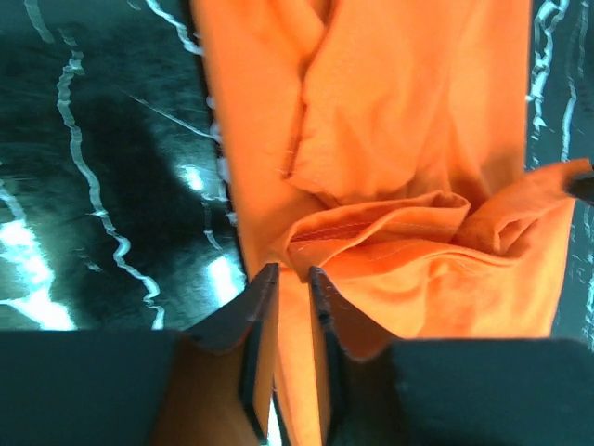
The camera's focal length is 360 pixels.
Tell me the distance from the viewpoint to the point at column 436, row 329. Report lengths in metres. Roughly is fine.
0.23 m.
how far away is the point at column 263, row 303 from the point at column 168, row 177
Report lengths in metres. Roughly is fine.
0.08 m.
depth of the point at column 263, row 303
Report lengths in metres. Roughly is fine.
0.10 m.
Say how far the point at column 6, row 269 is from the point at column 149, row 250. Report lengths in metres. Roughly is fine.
0.05 m.
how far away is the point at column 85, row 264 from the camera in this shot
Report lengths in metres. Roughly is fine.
0.15 m.
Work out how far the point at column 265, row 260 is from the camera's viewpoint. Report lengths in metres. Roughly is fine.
0.16 m.
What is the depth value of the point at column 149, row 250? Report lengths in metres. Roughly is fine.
0.16 m.
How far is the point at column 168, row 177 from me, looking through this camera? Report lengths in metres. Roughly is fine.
0.15 m.
